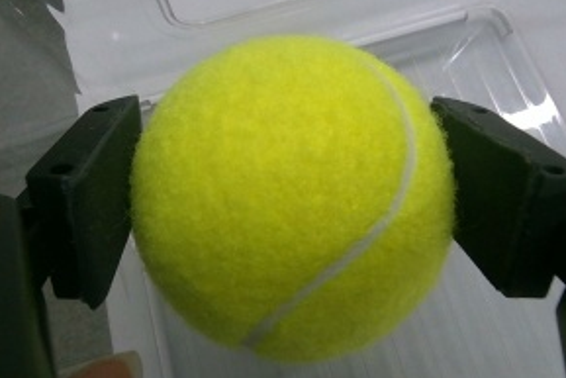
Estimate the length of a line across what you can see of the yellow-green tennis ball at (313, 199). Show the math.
Physical size ≈ 6.8 cm
Edges: (132, 199), (451, 199)
Size in the image = 451 − 132 = 319 px
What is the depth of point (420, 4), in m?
0.164
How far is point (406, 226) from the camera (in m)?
0.080
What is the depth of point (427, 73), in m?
0.156
